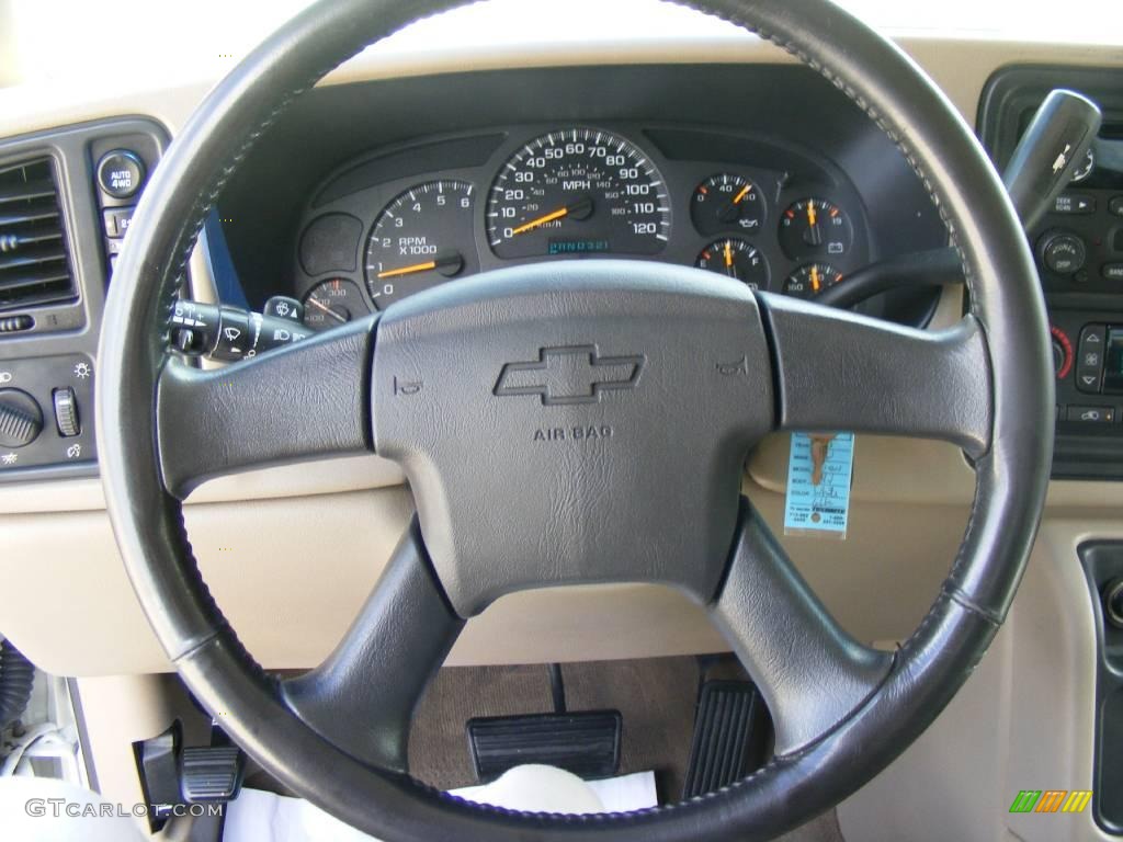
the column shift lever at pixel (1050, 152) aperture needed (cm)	3.1
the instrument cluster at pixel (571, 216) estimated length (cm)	34.4
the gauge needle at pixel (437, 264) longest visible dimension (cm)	5.3
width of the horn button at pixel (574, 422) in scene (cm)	17.5
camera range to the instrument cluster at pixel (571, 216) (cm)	92.6
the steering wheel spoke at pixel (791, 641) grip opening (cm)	4.4
